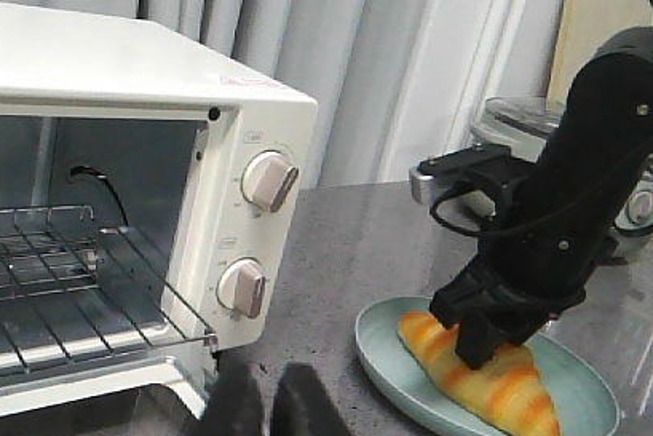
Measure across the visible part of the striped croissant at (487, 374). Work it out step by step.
Physical size: about 13.7 cm
Endpoints: (399, 326), (554, 410)
Size in pixels = sqrt((554 - 399)^2 + (410 - 326)^2) = 176 px
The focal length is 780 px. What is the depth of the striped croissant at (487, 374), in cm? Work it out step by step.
Distance from the camera = focal length * physical size / size in pixels = 780 * 13.7 / 176 = 60.7 cm
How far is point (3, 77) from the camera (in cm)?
36.6
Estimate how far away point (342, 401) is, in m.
0.555
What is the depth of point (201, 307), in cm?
50.1
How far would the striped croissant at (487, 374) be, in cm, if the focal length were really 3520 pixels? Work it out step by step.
Distance from the camera = focal length * physical size / size in pixels = 3520 * 13.7 / 176 = 274.0 cm
